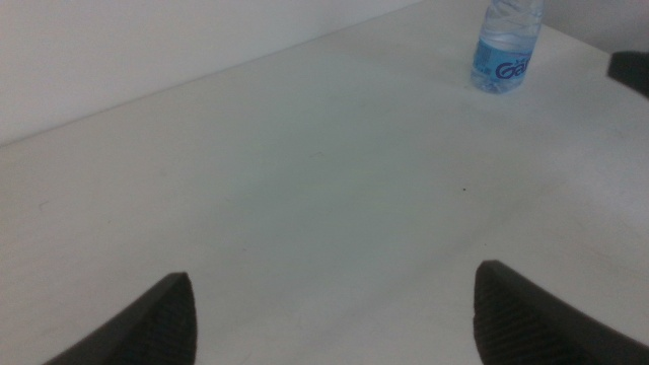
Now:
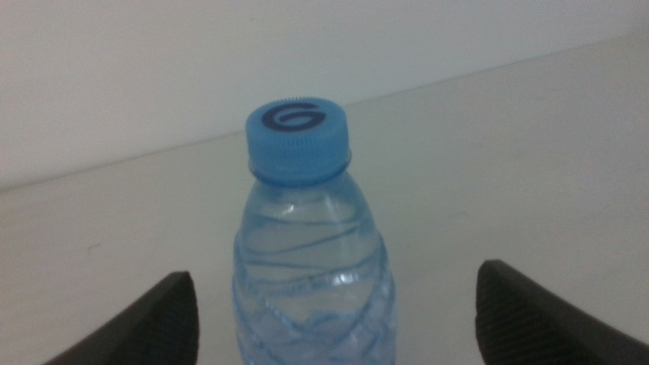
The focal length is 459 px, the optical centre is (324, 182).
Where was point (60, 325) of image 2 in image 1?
[40, 267]
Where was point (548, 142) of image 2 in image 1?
[389, 88]
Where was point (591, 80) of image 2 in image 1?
[429, 26]
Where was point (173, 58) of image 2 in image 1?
[81, 44]
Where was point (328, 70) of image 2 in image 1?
[215, 39]
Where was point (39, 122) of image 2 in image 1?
out of view
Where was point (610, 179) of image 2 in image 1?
[425, 117]
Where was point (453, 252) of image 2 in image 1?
[316, 182]
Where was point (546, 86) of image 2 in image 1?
[394, 34]
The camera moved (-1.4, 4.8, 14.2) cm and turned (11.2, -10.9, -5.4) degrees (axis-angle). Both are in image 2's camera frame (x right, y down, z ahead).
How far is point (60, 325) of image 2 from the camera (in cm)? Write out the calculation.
In image 1: (40, 267)
Lens distortion: small
Without the rotation = (40, 267) rotated by (-11.2, 10.9, 5.4) degrees = (129, 329)
Parallax in x = 129 - 60 = 69 px
Pixels from centre = 129 - 324 = -195 px
Depth = (focal length × move right - pixels from centre × move ahead) / parallax = (459 × (-1.4) - (-195) × 14.2) / 69 = (-642.6 - (-2769)) / 69 = 2126.4 / 69 = 30.8 cm
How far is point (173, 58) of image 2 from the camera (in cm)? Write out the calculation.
In image 1: (81, 44)
Lens distortion: small
Without the rotation = (81, 44) rotated by (-11.2, 10.9, 5.4) degrees = (199, 128)
Parallax in y = 128 - 58 = 70 px
Pixels from centre = 128 - 182 = -54 px
Depth = (focal length × move down - pixels from centre × move ahead) / parallax = (459 × 4.8 - (-54) × 14.2) / 70 = (2203.2 - (-766.8)) / 70 = 2970 / 70 = 42.4 cm
